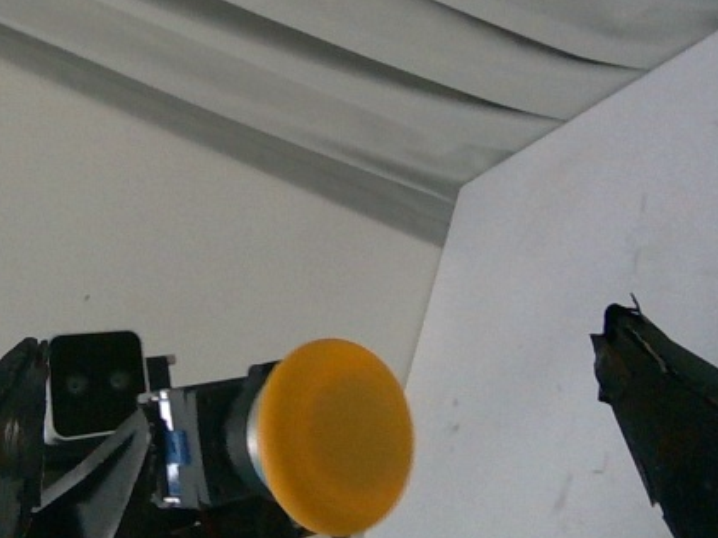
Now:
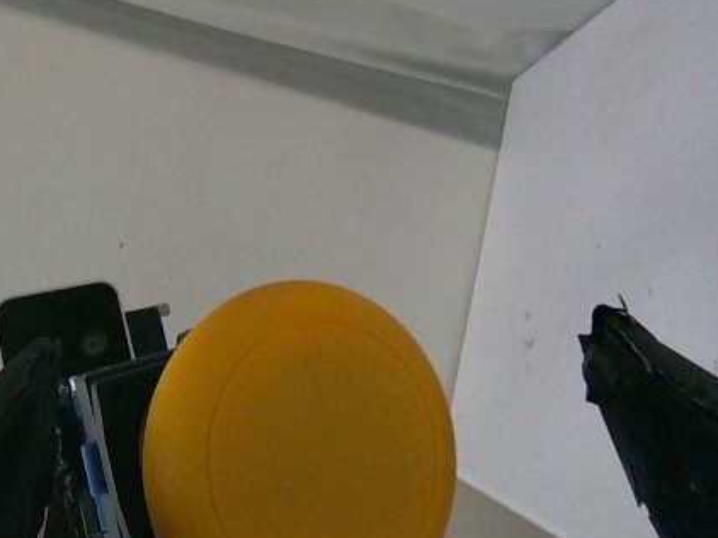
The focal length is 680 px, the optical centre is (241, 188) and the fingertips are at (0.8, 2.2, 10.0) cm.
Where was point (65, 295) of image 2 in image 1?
[98, 338]
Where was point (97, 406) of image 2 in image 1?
[193, 406]
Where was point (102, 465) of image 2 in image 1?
[189, 446]
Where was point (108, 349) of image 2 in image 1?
[129, 385]
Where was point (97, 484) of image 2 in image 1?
[183, 458]
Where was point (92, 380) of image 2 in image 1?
[189, 390]
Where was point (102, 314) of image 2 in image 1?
[127, 357]
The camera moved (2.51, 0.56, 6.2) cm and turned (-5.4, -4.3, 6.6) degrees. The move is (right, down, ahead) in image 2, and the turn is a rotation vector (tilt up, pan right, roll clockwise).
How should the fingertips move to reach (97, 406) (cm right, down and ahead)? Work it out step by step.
In image 1: (193, 406)
Lens distortion: small
Without the rotation = (193, 406) rotated by (5.4, 4.3, -6.6) degrees = (266, 338)
Parallax in x = 266 − 97 = 169 px
Pixels from centre = 266 − 241 = 25 px
Depth = (focal length × move right − pixels from centre × move ahead) / parallax = (680 × 2.51 − 25 × 6.2) / 169 = (1706.8 − 155) / 169 = 1551.8 / 169 = 9.2 cm
Right of the camera = (x − centre x) × depth / focal length = (97 − 241) × 9.2 / 680 = -1.9 cm
Down from the camera = (y − centre y) × depth / focal length = (406 − 188) × 9.2 / 680 = 2.9 cm
Offset = (right, down, depth) − fingertips = (-1.9, 2.9, 9.2) − (0.8, 2.2, 10.0) = (-2.7, 0.7, -0.8) cm
Would the fingertips close on that exact spot? maybe
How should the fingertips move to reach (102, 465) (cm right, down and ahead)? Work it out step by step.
In image 1: (189, 446)
Lens distortion: small
Without the rotation = (189, 446) rotated by (5.4, 4.3, -6.6) degrees = (266, 376)
Parallax in x = 266 − 102 = 164 px
Pixels from centre = 266 − 241 = 25 px
Depth = (focal length × move right − pixels from centre × move ahead) / parallax = (680 × 2.51 − 25 × 6.2) / 164 = (1706.8 − 155) / 164 = 1551.8 / 164 = 9.5 cm
Right of the camera = (x − centre x) × depth / focal length = (102 − 241) × 9.5 / 680 = -1.9 cm
Down from the camera = (y − centre y) × depth / focal length = (465 − 188) × 9.5 / 680 = 3.9 cm
Offset = (right, down, depth) − fingertips = (-1.9, 3.9, 9.5) − (0.8, 2.2, 10.0) = (-2.7, 1.7, -0.5) cm
Would the fingertips close on that exact spot? maybe
